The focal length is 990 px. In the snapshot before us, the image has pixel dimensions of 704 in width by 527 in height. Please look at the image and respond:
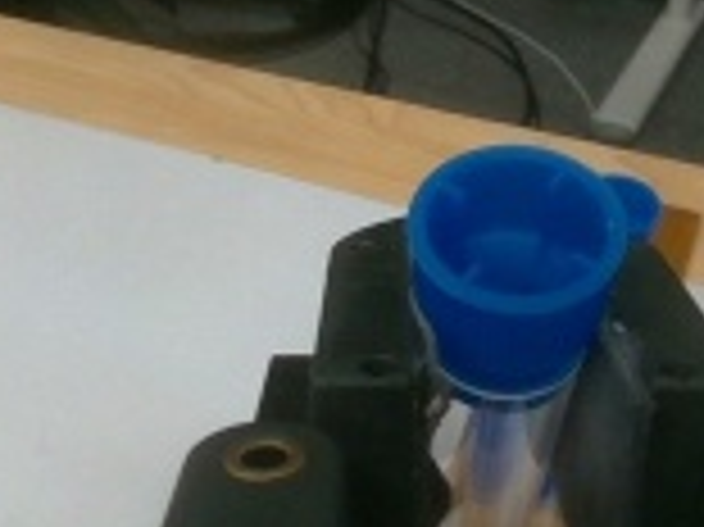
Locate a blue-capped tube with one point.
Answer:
(515,274)

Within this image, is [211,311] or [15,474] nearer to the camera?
[15,474]

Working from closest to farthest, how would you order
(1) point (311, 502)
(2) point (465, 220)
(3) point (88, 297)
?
(1) point (311, 502)
(2) point (465, 220)
(3) point (88, 297)

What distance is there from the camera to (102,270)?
384mm

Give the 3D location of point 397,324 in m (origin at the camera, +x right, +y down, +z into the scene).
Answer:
(0.004, 0.005, 0.083)

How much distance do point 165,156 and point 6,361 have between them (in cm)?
12.4

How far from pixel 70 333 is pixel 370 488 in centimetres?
30.0

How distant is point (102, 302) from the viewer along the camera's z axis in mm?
370

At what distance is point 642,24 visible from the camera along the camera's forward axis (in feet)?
5.717

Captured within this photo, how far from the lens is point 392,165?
17.87 inches

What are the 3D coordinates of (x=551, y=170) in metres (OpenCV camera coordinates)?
(0.018, -0.008, 0.086)

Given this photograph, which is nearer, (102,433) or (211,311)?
(102,433)

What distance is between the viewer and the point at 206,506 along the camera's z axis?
0.065 metres

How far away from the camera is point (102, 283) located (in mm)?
378

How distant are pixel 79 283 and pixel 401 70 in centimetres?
136.7

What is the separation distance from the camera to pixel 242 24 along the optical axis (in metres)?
1.721

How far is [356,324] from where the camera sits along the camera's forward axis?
0.083m

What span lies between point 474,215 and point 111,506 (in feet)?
0.794
